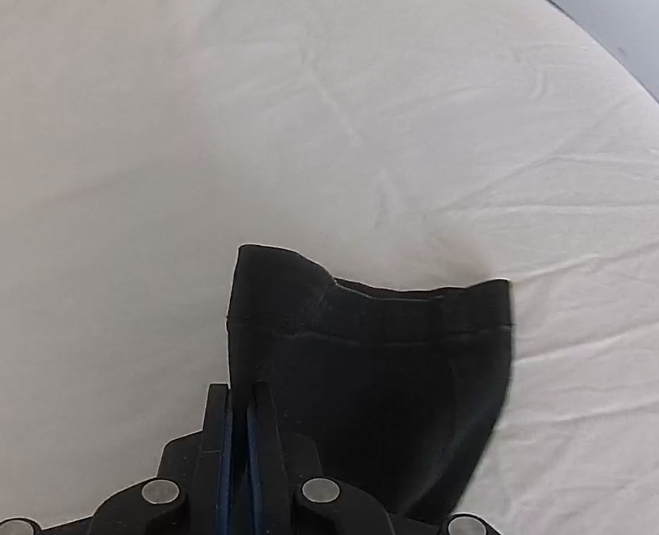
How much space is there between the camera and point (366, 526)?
6.3 centimetres

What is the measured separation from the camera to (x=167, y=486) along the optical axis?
68mm

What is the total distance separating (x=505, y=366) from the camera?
0.176 metres

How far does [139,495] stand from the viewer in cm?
6.4

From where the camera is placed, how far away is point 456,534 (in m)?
0.062

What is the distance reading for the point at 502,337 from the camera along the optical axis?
0.179 meters

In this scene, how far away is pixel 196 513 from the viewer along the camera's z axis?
6.6 cm

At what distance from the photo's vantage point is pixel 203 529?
63mm
